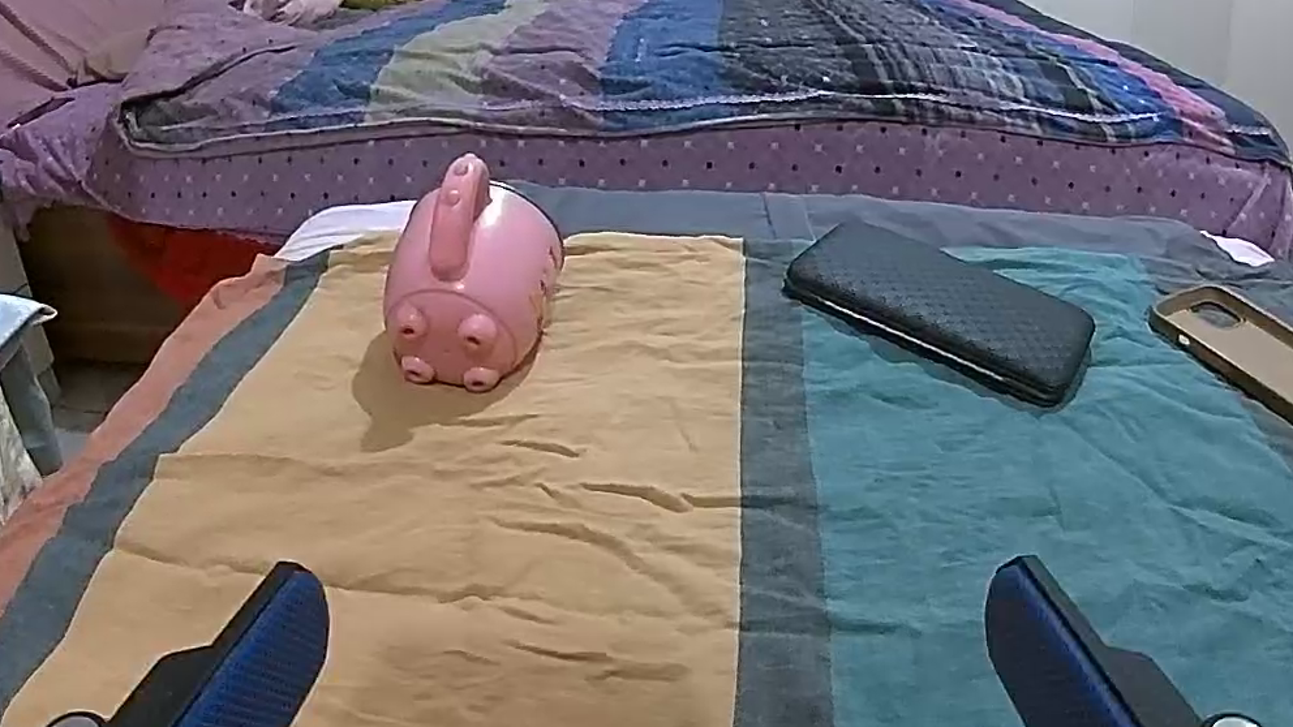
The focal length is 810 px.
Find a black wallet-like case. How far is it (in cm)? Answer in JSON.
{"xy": [940, 312], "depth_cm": 36.7}
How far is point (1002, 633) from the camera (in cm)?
10.1
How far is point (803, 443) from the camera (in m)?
0.310
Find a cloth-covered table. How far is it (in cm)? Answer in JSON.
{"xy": [445, 689], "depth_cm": 20.4}
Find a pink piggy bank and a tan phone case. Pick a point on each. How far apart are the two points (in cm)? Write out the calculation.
Pink piggy bank: pixel (471, 288), depth ~ 31.9 cm
Tan phone case: pixel (1272, 370), depth ~ 33.0 cm
Difference in the image plane ~ 39.8 cm
Depth difference = 33.0 - 31.9 = 1.1 cm
Total distance = sqrt(difference in the image plane**2 + depth difference**2) = sqrt(39.8**2 + 1.1**2) = 39.8 cm
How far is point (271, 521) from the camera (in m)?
0.261
